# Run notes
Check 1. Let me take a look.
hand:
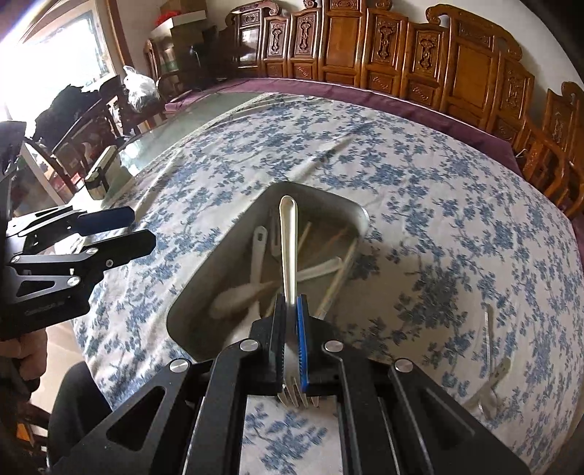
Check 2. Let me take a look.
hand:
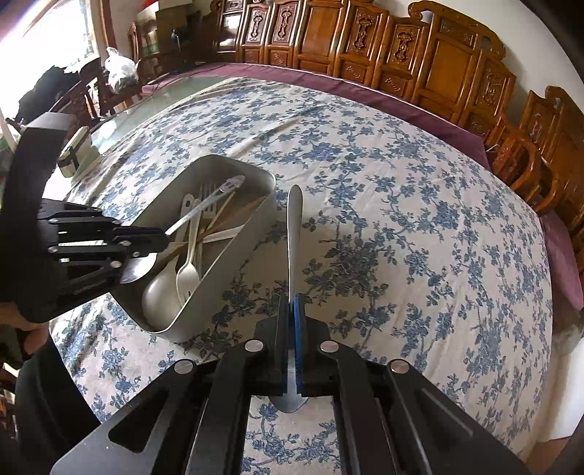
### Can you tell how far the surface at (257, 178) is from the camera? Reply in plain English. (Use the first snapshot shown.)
About 35.0 cm.

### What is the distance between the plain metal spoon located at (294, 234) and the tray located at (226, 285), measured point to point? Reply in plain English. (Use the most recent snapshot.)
11.4 cm or so.

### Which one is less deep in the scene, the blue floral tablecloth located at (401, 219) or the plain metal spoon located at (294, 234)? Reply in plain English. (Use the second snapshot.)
That would be the plain metal spoon.

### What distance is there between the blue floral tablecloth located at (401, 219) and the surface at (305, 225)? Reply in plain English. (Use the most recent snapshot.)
My estimate is 13.7 cm.

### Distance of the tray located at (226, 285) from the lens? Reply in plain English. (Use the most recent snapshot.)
22.4 cm from the camera.

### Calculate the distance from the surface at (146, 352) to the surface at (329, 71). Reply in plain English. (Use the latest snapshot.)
That's roughly 137.1 cm.

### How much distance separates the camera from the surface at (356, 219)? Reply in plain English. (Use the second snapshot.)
Its depth is about 28.0 cm.

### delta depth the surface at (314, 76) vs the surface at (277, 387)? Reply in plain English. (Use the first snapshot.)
It's 98.8 cm deeper.

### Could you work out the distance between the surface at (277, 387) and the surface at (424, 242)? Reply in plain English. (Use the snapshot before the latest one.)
Just about 26.3 cm.

